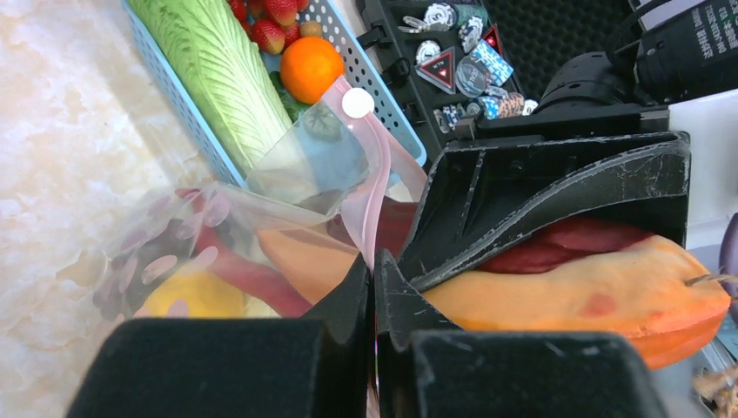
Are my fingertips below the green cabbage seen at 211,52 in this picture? Yes.
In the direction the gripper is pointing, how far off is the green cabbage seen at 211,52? 0.229 meters.
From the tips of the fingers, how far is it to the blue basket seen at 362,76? 0.358 meters, roughly.
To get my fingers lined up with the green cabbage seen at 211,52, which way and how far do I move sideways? It's 0.142 meters to the left.
